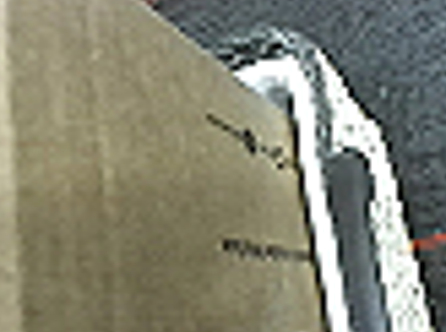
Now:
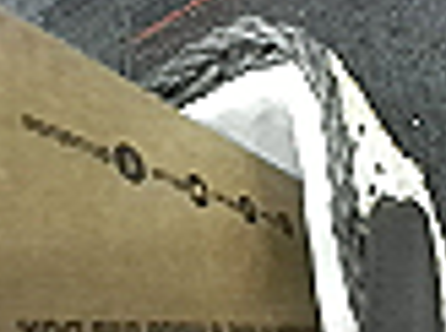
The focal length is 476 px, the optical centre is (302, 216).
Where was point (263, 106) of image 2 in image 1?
[271, 83]
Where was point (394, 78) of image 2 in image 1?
[366, 54]
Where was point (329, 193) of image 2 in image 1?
[316, 145]
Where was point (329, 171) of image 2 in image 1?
[317, 130]
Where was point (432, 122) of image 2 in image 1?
[394, 92]
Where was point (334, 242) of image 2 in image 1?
[313, 172]
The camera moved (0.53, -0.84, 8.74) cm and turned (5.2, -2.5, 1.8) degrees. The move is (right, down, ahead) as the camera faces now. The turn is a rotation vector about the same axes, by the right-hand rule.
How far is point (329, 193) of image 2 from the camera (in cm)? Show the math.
In image 1: (316, 145)
Lens distortion: small
Corrected for the turn = (316, 145) rotated by (-5.2, 2.5, -1.8) degrees = (335, 188)
Shift in x = 335 − 329 = 6 px, too small to triangulate
Estimated depth ≈ 14.3 cm
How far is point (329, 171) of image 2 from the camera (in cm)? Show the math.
In image 1: (317, 130)
Lens distortion: small
Corrected for the turn = (317, 130) rotated by (-5.2, 2.5, -1.8) degrees = (336, 173)
Shift in x = 336 − 329 = 7 px, too small to triangulate
Estimated depth ≈ 14.6 cm
